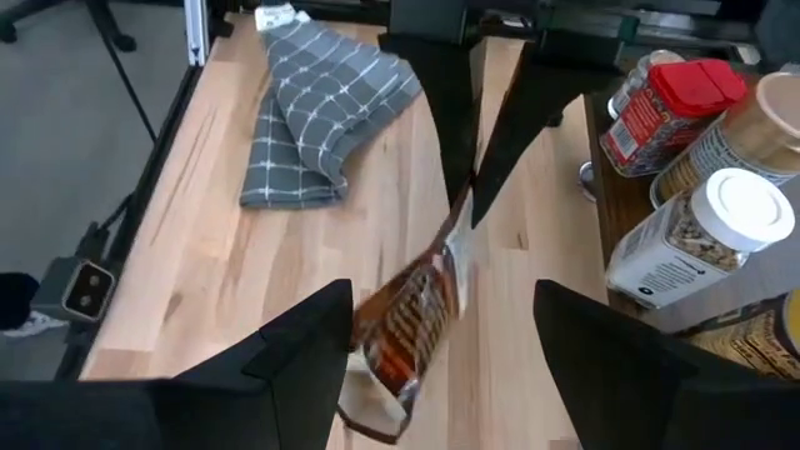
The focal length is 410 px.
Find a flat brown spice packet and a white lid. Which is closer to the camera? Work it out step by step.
Flat brown spice packet: at (406, 318), depth ≈ 10.7 cm
White lid: at (738, 206), depth ≈ 20.9 cm
Depths: 10.7 < 20.9
Closer: flat brown spice packet
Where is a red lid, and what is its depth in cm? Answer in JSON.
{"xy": [681, 93], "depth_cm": 28.0}
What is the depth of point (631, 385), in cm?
6.7
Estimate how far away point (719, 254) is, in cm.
22.0
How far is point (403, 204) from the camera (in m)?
0.449
